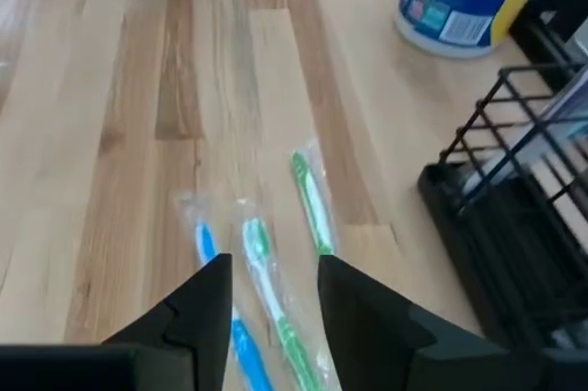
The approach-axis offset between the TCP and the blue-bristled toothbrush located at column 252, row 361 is 72 millimeters.
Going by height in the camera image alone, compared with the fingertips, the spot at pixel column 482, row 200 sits higher.
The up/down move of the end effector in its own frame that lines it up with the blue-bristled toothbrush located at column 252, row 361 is 102 millimeters down.
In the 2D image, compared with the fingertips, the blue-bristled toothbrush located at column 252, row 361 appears lower.
